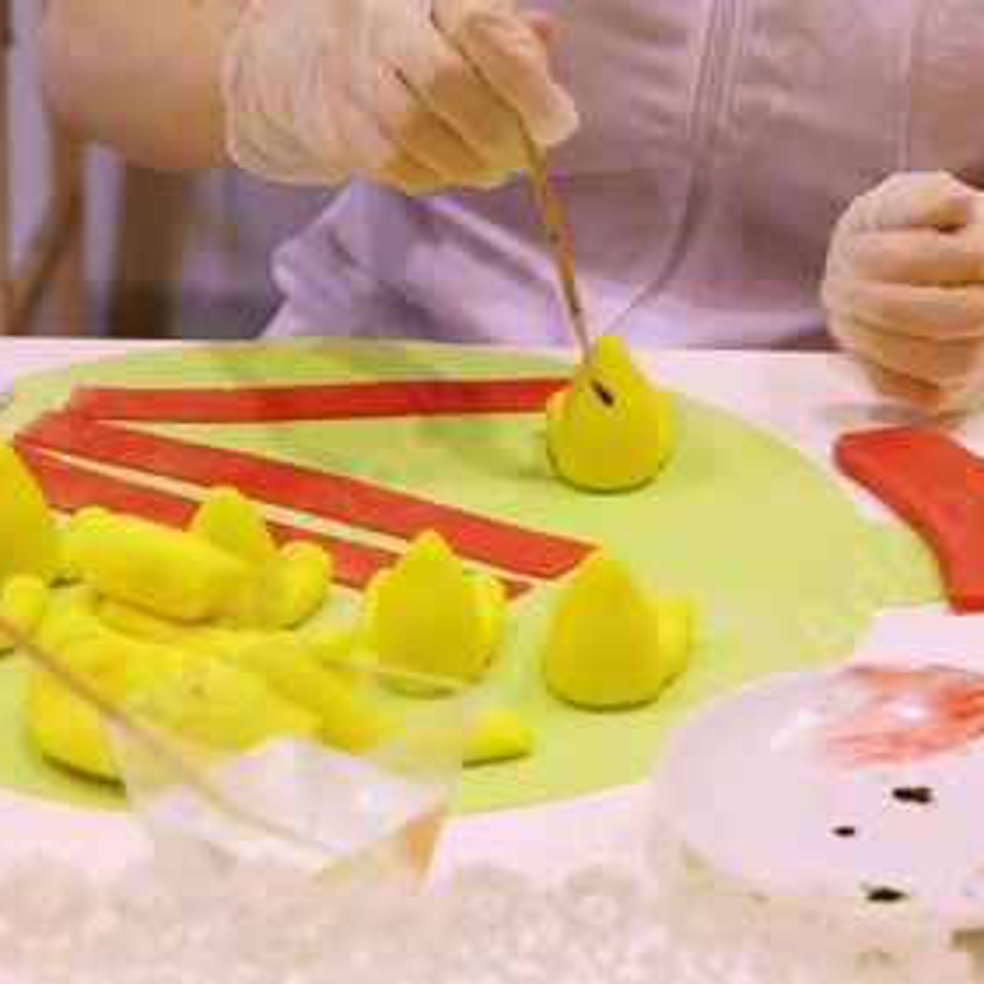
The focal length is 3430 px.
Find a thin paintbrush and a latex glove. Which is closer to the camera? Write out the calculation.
Thin paintbrush: at (117, 716), depth ~ 100.6 cm
Latex glove: at (929, 288), depth ~ 139.3 cm
Compare the depths: 100.6 < 139.3
Answer: thin paintbrush
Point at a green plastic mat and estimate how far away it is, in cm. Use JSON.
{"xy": [667, 534], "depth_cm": 132.3}
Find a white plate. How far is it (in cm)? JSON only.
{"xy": [915, 789], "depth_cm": 111.5}
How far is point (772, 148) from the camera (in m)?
1.58
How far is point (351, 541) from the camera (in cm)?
130.9
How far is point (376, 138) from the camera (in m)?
1.40
